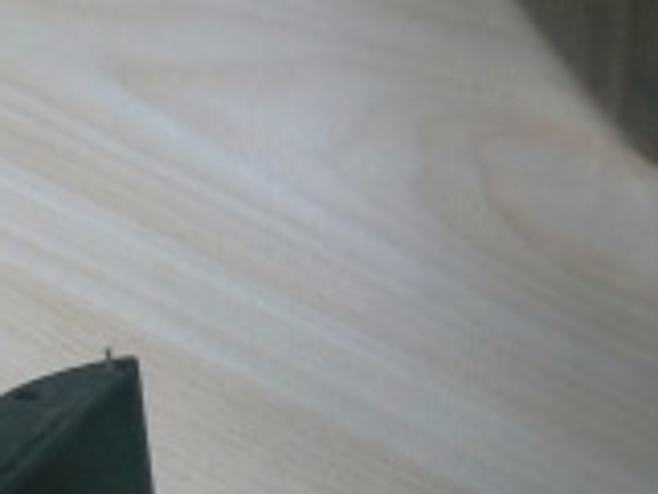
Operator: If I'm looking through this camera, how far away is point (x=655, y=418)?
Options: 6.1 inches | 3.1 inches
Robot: 6.1 inches
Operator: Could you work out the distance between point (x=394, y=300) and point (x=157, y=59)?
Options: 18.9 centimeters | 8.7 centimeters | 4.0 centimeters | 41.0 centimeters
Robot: 8.7 centimeters
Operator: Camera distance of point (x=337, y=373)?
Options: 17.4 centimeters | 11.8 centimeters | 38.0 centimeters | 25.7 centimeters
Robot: 17.4 centimeters
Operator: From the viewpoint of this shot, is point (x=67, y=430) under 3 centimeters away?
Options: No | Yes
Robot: No
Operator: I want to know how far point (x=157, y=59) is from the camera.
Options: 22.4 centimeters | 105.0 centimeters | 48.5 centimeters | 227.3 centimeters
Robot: 22.4 centimeters
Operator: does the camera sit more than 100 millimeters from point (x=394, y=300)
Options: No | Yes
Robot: Yes
